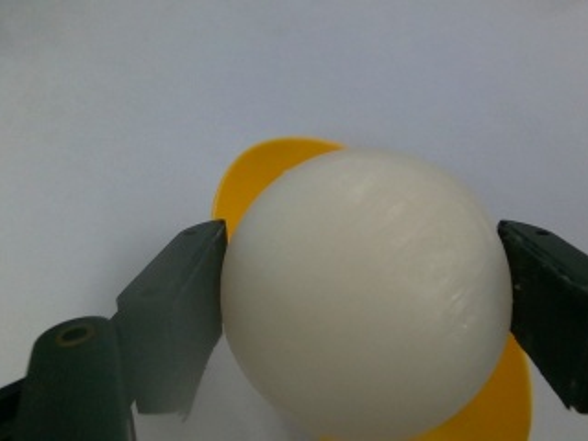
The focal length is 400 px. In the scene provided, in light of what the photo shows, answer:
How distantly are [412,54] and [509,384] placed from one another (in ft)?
0.622

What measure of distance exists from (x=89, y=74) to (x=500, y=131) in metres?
0.250

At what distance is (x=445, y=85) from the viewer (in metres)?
0.218

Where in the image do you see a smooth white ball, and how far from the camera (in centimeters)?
[364,294], 7.2 centimeters

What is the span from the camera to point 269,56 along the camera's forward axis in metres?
0.246

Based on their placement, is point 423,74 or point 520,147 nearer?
point 520,147

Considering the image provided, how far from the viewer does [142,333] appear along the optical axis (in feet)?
0.222

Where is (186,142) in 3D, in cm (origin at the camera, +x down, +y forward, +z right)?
(-4.4, 22.8, -5.9)

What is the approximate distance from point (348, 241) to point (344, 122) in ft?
0.508

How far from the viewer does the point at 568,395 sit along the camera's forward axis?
0.068m

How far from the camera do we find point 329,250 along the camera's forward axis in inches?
2.97

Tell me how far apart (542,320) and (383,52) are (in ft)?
0.657

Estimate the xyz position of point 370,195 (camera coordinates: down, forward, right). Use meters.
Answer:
(-0.005, 0.078, 0.015)

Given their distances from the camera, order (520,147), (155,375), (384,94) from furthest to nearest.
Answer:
(384,94)
(520,147)
(155,375)

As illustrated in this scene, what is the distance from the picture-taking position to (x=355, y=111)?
220 mm

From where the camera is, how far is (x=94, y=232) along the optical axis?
0.698ft

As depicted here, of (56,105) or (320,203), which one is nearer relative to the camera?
(320,203)

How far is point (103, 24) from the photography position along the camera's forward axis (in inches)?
11.07
